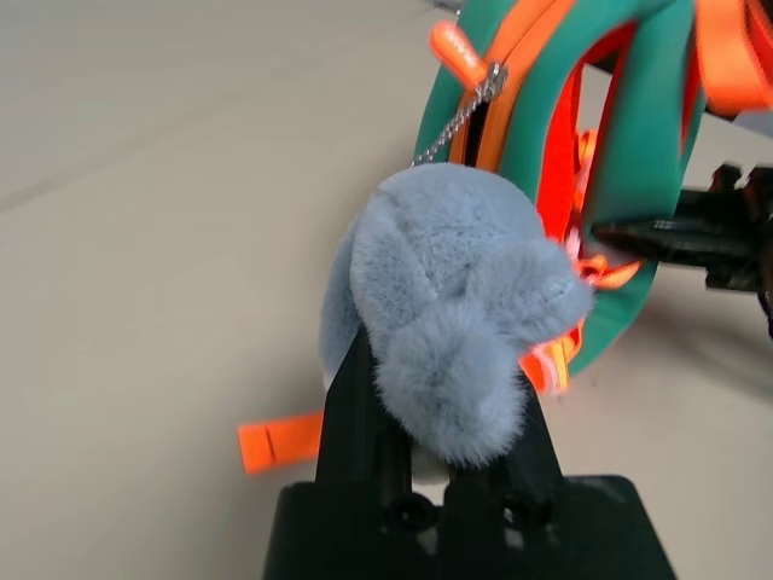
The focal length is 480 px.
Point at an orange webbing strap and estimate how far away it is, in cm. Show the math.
Location: (274, 444)
Endpoints: (279, 419), (286, 464)
Size in pixels = sqrt((286 - 279)**2 + (464 - 419)**2) = 46 px
True size ~ 2.5 cm
Depth = focal length * true size / size in pixels = 480 * 2.5 / 46 = 26.1 cm
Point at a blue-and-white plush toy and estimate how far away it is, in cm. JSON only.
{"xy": [454, 280], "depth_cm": 9.6}
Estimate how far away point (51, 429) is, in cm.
25.5
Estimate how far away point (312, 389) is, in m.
0.298
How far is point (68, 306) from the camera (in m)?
0.304
